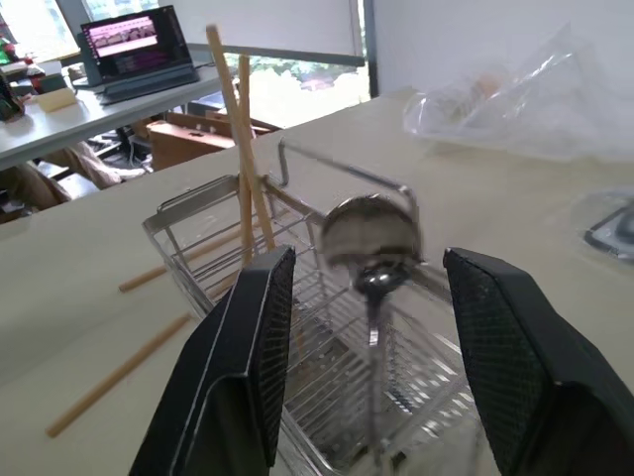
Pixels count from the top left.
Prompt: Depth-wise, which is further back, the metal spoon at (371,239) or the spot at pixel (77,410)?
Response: The spot at pixel (77,410).

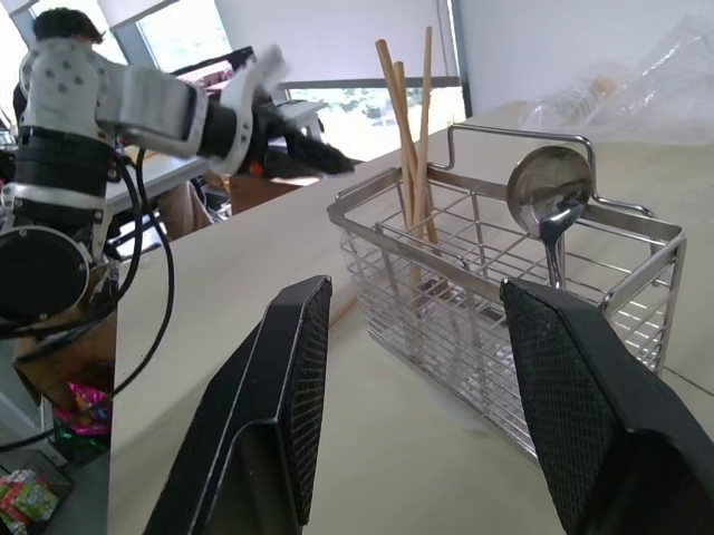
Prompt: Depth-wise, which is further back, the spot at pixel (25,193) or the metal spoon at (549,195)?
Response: The spot at pixel (25,193).

